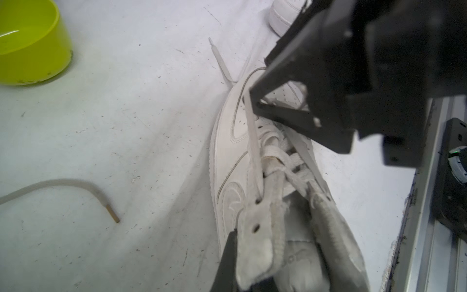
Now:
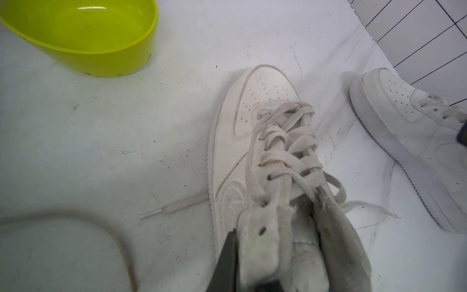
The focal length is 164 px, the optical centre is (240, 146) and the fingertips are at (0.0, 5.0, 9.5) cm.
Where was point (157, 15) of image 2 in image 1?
[58, 11]
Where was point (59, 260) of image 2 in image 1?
[49, 221]
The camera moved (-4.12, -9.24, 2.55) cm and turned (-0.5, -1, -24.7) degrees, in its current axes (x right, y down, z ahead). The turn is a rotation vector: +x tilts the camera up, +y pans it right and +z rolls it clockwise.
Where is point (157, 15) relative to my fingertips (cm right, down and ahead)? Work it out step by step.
Same point in image 1: (58, 11)
Lens distortion: small
Without the rotation = (58, 11) rotated by (0.5, 1, 24.7) degrees = (135, -52)
Disparity in y = -52 - 15 = -67 px
Pixels from centre = -52 - 146 = -198 px
Depth = (focal length * move down - pixels from centre * move ahead) / disparity = (164 * (-9.24) - (-198) * 2.55) / (-67) = (-1515.36 - (-504.9)) / (-67) = -1010.46 / (-67) = 15.1 cm
Right of the camera ≈ -7.6 cm
Down from the camera ≈ -11.3 cm
Offset = (right, down, depth) - fingertips = (-7.6, -11.3, 15.1) - (0.0, 5.0, 9.5) = (-7.6, -16.3, 5.6) cm
If I closed now, would that point be between the fingertips? no
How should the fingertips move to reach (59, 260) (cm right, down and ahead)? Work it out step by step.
Same point in image 1: (49, 221)
Lens distortion: small
Without the rotation = (49, 221) rotated by (0.5, 1, 24.7) degrees = (43, 134)
Disparity in y = 134 - 260 = -126 px
Pixels from centre = 134 - 146 = -12 px
Depth = (focal length * move down - pixels from centre * move ahead) / disparity = (164 * (-9.24) - (-12) * 2.55) / (-126) = (-1515.36 - (-30.6)) / (-126) = -1484.76 / (-126) = 11.8 cm
Right of the camera ≈ -13.1 cm
Down from the camera ≈ 7.7 cm
Offset = (right, down, depth) - fingertips = (-13.1, 7.7, 11.8) - (0.0, 5.0, 9.5) = (-13.1, 2.7, 2.3) cm
If I closed now, would that point be between the fingertips? no
